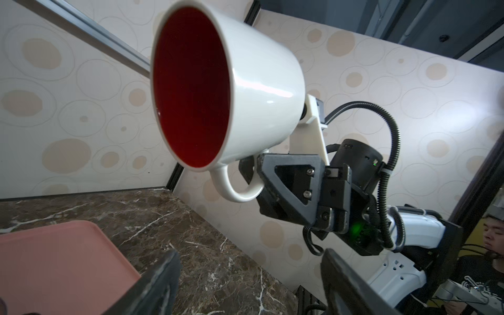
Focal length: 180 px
Input: How far are the pincers' tips from the white mug at x=247, y=107 in millimeters? Just the number.
Output: 74
